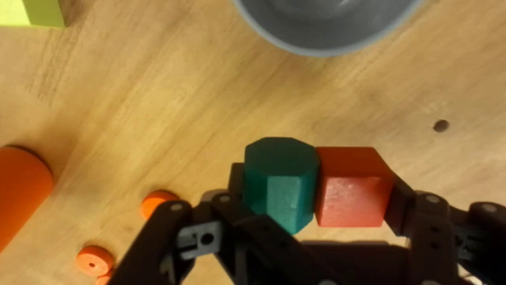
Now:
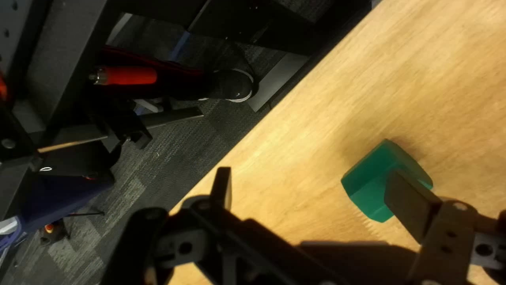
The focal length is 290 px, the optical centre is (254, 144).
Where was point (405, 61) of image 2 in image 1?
out of view
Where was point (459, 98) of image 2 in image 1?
out of view
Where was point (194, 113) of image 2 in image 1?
out of view
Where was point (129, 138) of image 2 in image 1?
out of view
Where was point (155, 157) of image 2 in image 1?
out of view
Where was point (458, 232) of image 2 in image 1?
on the gripper
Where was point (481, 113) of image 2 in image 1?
out of view
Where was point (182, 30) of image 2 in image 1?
out of view
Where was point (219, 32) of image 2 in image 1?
out of view
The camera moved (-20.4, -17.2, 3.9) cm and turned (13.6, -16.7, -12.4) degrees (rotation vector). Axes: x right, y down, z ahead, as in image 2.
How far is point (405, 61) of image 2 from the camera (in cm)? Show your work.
Match in image 1: out of view, so can't triangulate
Depth by eye ≈ 18.2 cm
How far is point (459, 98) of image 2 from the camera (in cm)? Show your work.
Match in image 1: out of view, so can't triangulate
Depth by eye ≈ 17.5 cm
